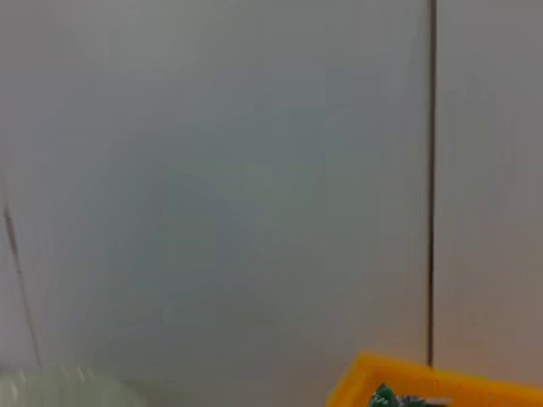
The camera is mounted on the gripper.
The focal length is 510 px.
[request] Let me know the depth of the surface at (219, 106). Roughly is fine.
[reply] 363 millimetres
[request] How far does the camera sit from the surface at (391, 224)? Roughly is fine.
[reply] 334 millimetres
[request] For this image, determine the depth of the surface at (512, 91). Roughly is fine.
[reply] 287 millimetres
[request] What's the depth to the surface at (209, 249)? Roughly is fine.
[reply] 397 millimetres
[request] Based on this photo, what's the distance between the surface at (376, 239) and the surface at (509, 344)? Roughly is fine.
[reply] 105 millimetres
